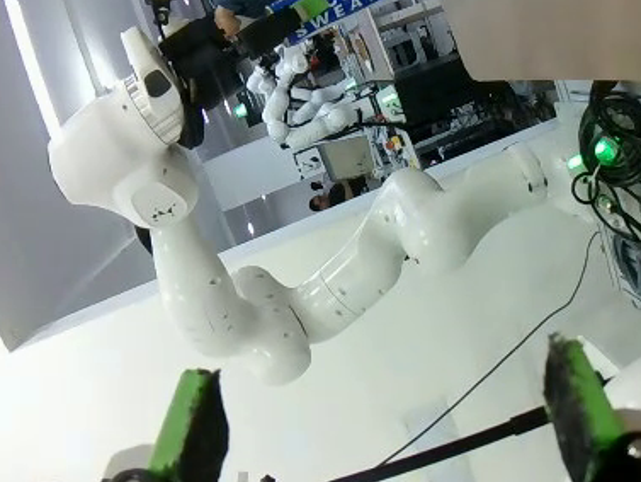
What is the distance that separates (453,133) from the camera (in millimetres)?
3465

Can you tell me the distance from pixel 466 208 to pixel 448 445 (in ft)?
1.389

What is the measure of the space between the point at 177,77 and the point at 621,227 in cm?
78.7

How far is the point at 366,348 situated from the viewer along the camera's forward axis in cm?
203.0

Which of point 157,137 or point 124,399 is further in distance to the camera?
point 124,399

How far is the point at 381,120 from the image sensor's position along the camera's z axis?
3445 mm

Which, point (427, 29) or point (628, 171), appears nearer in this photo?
point (628, 171)

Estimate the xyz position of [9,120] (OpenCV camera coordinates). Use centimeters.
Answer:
(-163.8, -59.5, 286.7)

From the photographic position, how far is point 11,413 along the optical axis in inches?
91.45

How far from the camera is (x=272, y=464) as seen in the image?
2139 millimetres

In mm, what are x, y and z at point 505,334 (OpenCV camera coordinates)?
(642, 334, 2054)

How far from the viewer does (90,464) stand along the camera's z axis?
2391mm

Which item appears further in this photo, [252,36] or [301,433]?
[301,433]

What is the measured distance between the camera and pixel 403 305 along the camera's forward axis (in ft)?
6.553

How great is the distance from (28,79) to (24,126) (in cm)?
37.9

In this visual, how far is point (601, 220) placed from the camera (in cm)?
98.3

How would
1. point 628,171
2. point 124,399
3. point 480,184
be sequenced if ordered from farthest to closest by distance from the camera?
point 124,399, point 480,184, point 628,171

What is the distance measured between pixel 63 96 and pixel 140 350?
85.82 inches

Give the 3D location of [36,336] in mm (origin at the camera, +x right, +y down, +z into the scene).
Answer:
(-1174, 400, 2320)

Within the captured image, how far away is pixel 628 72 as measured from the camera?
566 millimetres

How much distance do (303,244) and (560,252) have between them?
87.5 cm

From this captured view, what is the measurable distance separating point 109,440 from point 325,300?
5.937 ft

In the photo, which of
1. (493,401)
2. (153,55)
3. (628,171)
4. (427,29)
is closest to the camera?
(153,55)
